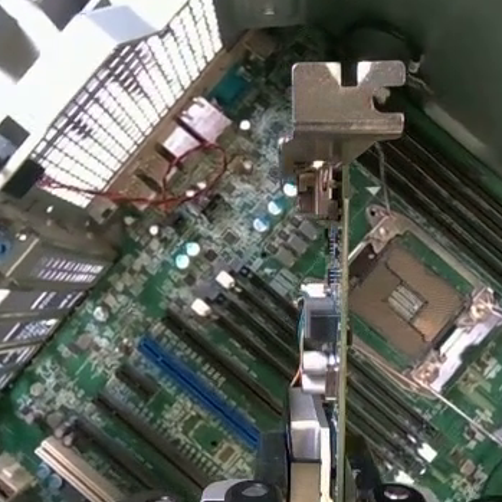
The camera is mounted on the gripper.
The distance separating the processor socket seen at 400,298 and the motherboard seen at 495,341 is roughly 6 centimetres.
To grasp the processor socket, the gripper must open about 7 centimetres.
